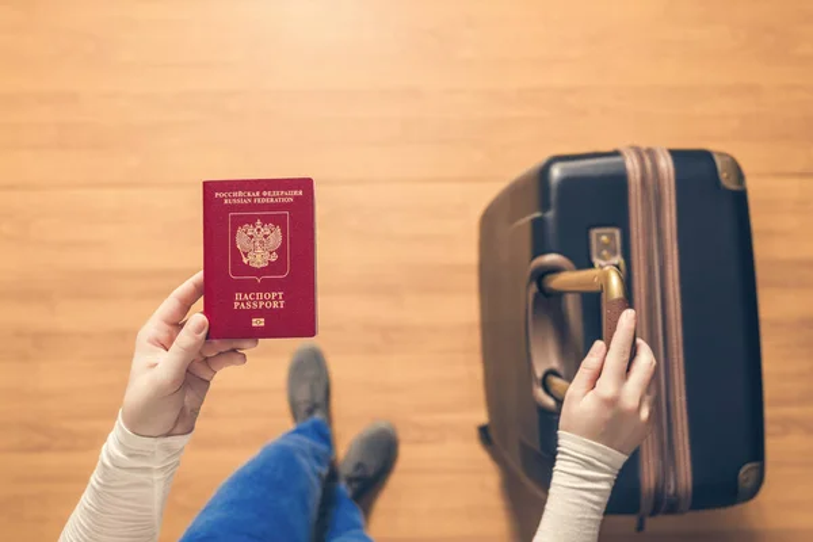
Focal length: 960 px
How far is the hard-shell suitcase at (580, 301) located from the suitcase zipper at (659, 329)? 87mm
How far is the spot at pixel (801, 413) located from the passport cover at (259, 258)? 822mm
How far is the spot at pixel (617, 175) located from the spot at pixel (564, 23)? 416mm
Distance from camera: which is greater, the passport cover or the hard-shell suitcase? the hard-shell suitcase
For the spot at pixel (564, 23) and the suitcase zipper at (659, 329), whose distance to the camera is larger? the spot at pixel (564, 23)
